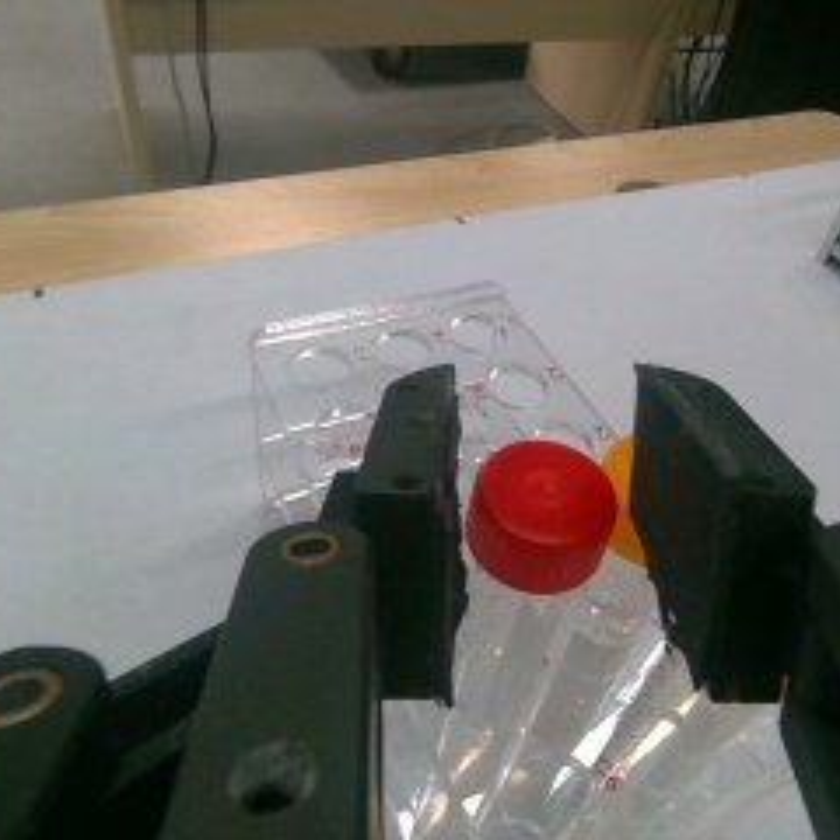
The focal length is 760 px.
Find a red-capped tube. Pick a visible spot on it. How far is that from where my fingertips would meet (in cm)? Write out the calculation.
Where the fingertips would meet: pixel (533, 470), depth ≈ 11.4 cm
Red-capped tube: pixel (540, 516), depth ≈ 9.0 cm
Ahead = object depth − fingertip depth = 9.0 − 11.4 = -2.4 cm
Right of the fingertips ≈ -0.1 cm
Down from the fingertips ≈ 0.4 cm
Distance = √(ahead² + right² + down²) = √((-2.4)² + (-0.1)² + 0.4²) = 2.4 cm
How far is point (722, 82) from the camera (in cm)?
143.7
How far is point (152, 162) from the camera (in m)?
1.638
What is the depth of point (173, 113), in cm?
180.6
